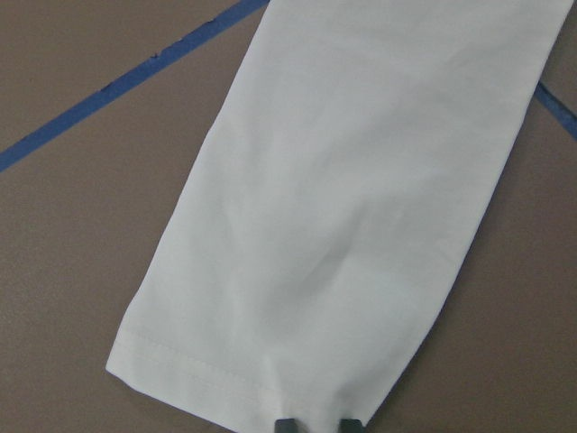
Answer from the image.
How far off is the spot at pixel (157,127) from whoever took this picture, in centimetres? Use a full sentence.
The distance from the camera to the spot at pixel (157,127) is 19.8 centimetres.
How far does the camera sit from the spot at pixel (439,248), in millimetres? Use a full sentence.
The range from the camera to the spot at pixel (439,248) is 169 millimetres.
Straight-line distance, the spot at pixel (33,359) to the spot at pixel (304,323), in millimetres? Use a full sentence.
In the real scene, the spot at pixel (33,359) and the spot at pixel (304,323) are separated by 117 millimetres, point to point.
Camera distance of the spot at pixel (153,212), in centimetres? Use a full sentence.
The estimated depth of the spot at pixel (153,212) from the camera is 18.8 centimetres.
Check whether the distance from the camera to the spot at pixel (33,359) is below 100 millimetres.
Nope
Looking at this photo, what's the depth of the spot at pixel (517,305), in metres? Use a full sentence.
The distance between the lens and the spot at pixel (517,305) is 0.160 metres.
